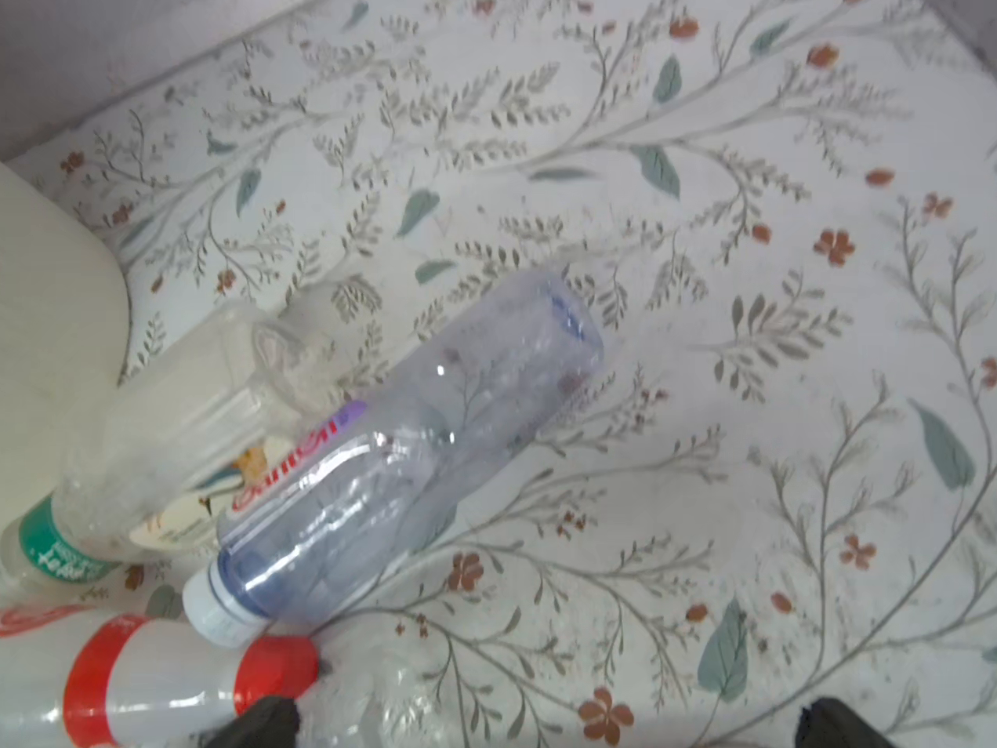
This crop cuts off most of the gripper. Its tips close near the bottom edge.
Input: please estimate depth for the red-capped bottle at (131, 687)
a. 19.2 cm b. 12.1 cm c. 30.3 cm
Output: a. 19.2 cm
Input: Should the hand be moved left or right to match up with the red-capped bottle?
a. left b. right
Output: a. left
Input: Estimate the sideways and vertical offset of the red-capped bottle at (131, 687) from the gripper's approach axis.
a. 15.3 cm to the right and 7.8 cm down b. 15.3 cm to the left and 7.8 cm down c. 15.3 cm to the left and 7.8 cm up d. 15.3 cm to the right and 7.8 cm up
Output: b. 15.3 cm to the left and 7.8 cm down
